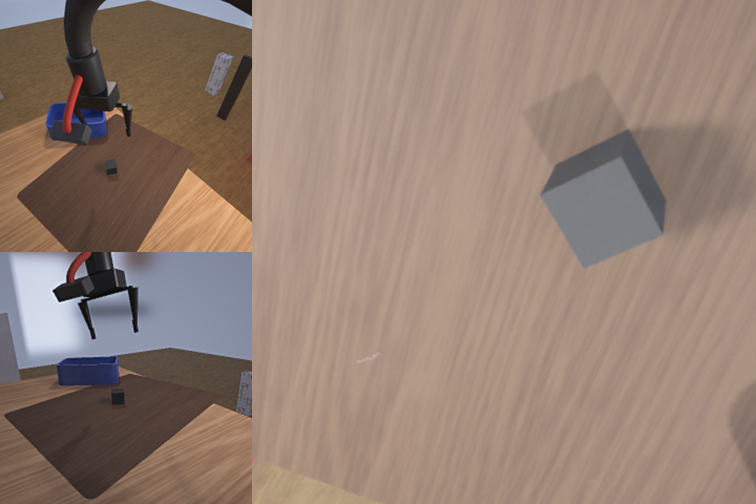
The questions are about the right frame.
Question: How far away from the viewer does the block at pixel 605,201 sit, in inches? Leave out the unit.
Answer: 9.1

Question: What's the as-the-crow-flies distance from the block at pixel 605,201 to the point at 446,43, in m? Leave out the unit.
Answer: 0.082

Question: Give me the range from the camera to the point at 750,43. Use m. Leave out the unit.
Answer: 0.225

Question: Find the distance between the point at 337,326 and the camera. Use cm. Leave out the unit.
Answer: 32.3

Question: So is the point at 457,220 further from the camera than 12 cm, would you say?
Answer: yep

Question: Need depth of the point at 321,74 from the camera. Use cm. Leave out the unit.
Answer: 26.9

